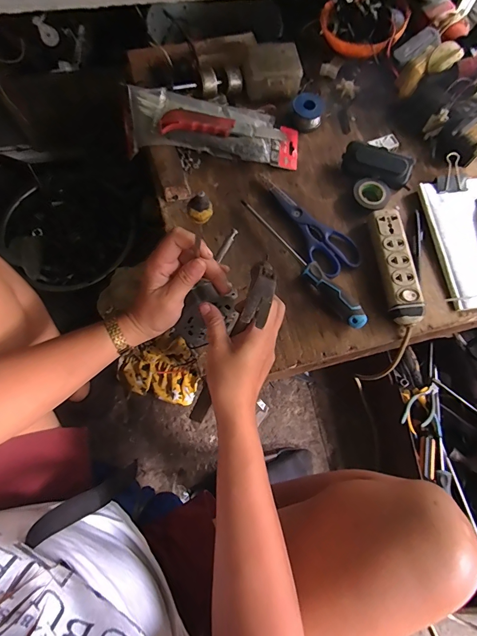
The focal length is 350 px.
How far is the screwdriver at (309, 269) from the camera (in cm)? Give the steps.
Opposite edges: (241, 202), (367, 323)
Actual size parallel to the image plane ≈ 25.3 cm
Size in pixels = √((367 − 241)² + (323 − 202)²) = 175 px
Depth = focal length × actual size ÷ size in pixels = 350 × 25.3 ÷ 175 = 50.6 cm
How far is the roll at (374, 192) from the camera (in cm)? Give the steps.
Opposite edges: (353, 194), (391, 194)
Actual size parallel to the image plane ≈ 6.0 cm
Size in pixels = 391 − 353 = 38 px
Depth = focal length × actual size ÷ size in pixels = 350 × 6.0 ÷ 38 = 55.3 cm
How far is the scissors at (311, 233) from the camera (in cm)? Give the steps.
Opposite edges: (261, 179), (359, 264)
Actual size parallel to the image plane ≈ 20.1 cm
Size in pixels = √((359 − 261)² + (264 − 179)²) = 130 px
Depth = focal length × actual size ÷ size in pixels = 350 × 20.1 ÷ 130 = 54.1 cm
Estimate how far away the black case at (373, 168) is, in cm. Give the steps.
Opposite edges: (342, 154), (411, 175)
Actual size parallel to the image plane ≈ 11.6 cm
Size in pixels = √((411 − 342)² + (175 − 154)²) = 72 px
Depth = focal length × actual size ÷ size in pixels = 350 × 11.6 ÷ 72 = 56.4 cm
